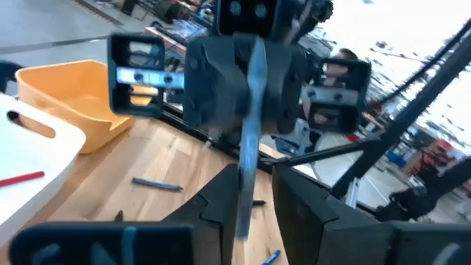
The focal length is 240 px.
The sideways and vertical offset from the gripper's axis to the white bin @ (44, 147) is 25.6 centimetres left and 6.3 centimetres down.
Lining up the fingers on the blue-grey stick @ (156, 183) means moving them 14.9 centimetres left and 16.2 centimetres down.
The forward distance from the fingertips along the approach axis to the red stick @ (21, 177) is 15.4 centimetres.
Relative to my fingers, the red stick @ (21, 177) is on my left.
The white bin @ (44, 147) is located 31.8 centimetres from the end effector's fingertips.
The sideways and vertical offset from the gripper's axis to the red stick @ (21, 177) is 27.2 centimetres left and 9.2 centimetres down.
